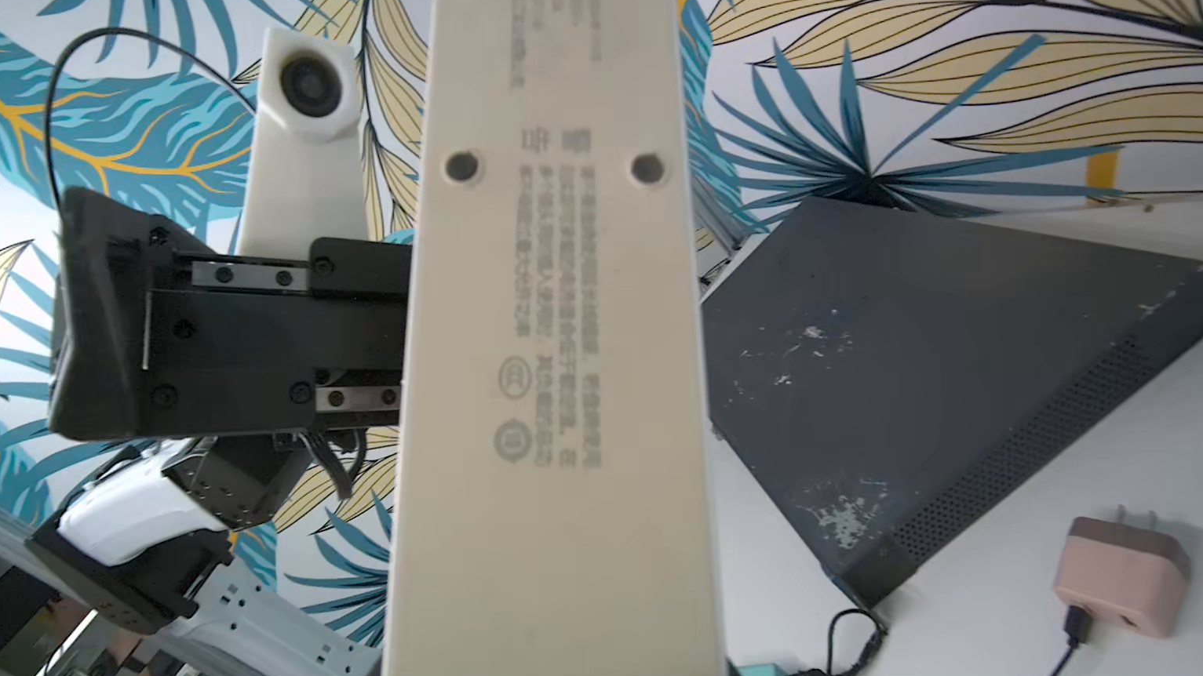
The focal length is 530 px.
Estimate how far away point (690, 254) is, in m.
0.086
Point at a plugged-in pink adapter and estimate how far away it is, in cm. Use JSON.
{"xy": [1125, 567], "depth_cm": 27.5}
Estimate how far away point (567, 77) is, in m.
0.094
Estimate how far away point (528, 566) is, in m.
0.074
